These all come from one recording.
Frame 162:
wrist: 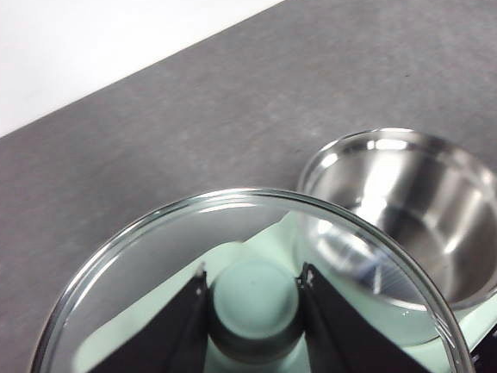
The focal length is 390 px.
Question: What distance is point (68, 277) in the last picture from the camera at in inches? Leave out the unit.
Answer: 16.4

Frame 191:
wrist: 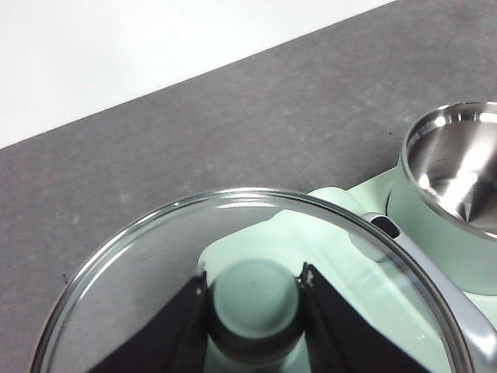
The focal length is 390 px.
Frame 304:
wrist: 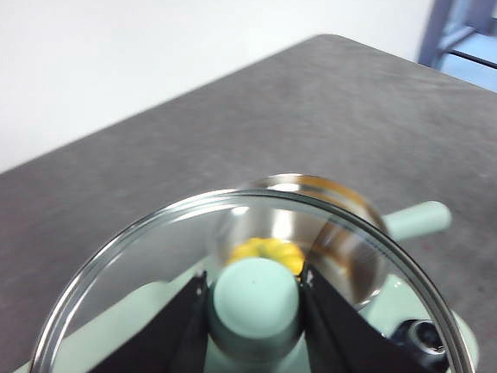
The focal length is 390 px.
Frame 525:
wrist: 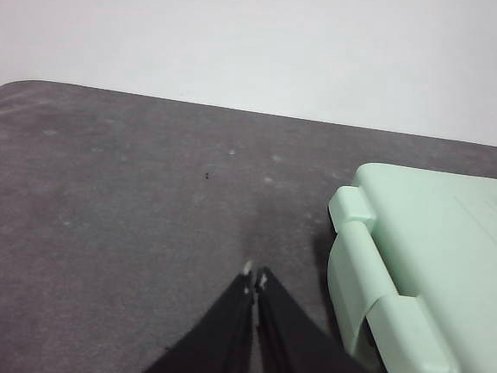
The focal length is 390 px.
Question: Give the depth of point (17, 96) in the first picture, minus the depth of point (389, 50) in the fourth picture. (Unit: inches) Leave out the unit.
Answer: -5.4

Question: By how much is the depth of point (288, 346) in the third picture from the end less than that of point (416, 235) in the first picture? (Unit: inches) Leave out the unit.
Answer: 9.6

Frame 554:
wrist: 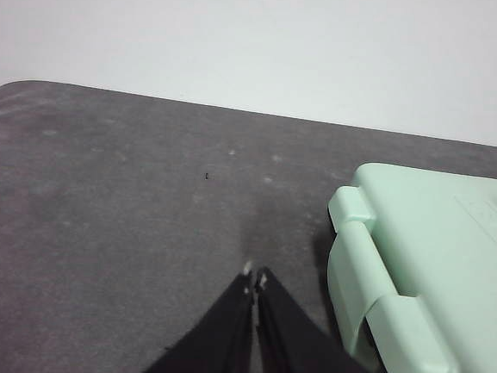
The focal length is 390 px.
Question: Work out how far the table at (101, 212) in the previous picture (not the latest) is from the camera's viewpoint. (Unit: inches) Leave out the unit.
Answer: 14.7

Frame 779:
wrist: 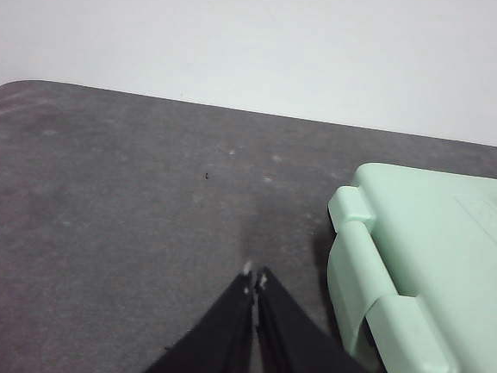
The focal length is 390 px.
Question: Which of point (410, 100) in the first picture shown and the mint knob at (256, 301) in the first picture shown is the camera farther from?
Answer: point (410, 100) in the first picture shown

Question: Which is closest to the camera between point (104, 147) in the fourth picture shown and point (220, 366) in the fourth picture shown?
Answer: point (220, 366) in the fourth picture shown

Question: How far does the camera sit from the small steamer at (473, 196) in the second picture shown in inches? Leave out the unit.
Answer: 15.7

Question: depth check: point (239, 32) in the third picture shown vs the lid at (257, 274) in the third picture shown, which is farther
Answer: point (239, 32) in the third picture shown

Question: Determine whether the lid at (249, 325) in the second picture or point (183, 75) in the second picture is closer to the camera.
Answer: lid at (249, 325) in the second picture

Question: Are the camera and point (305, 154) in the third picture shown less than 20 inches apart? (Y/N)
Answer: N

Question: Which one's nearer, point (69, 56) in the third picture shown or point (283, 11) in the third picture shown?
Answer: point (69, 56) in the third picture shown

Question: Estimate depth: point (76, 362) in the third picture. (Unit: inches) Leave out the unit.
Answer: 5.9

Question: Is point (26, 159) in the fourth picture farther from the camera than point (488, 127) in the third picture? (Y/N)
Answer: N

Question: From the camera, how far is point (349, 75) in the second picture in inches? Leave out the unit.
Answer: 25.2

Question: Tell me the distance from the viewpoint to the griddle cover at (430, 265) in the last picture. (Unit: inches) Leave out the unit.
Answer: 9.0

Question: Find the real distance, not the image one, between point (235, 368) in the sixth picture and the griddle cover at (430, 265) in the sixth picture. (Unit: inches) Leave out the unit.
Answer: 7.2

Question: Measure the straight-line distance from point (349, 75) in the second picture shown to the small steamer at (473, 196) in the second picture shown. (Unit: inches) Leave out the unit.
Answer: 12.4

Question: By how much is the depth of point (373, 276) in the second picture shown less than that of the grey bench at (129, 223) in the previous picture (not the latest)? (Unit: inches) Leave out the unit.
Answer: 7.6

